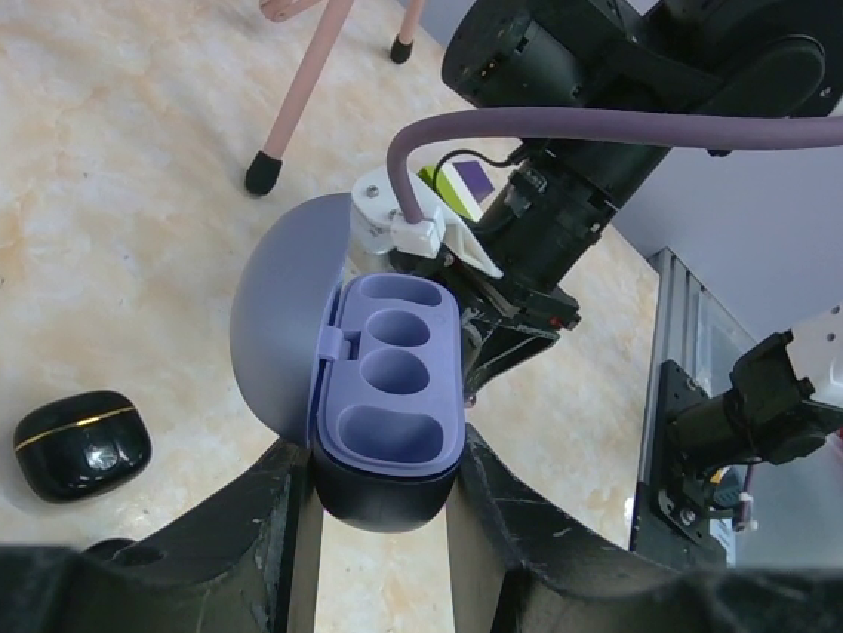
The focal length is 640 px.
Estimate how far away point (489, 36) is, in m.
0.276
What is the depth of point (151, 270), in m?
0.356
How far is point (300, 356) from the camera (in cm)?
11.5
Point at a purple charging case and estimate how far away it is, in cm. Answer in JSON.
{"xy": [347, 374], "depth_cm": 11.9}
